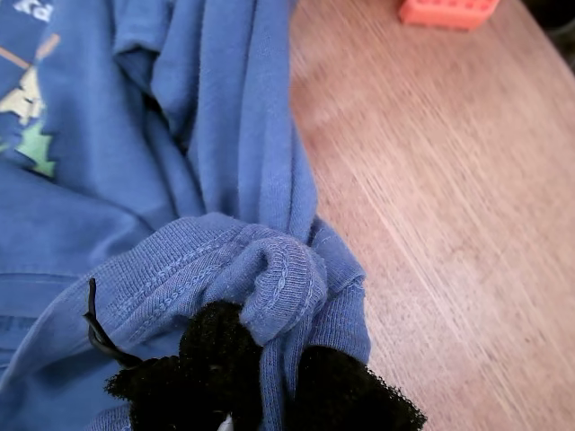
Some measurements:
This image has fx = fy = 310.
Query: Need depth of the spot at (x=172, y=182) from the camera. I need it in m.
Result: I'd say 0.150 m.
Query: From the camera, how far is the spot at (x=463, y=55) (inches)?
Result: Somewhere near 8.5 in.
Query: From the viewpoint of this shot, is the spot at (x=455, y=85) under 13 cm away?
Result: No.
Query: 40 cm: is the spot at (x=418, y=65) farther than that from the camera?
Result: No.
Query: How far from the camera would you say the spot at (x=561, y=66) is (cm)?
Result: About 22.4 cm.
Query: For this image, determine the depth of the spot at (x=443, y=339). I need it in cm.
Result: 18.4 cm, roughly.
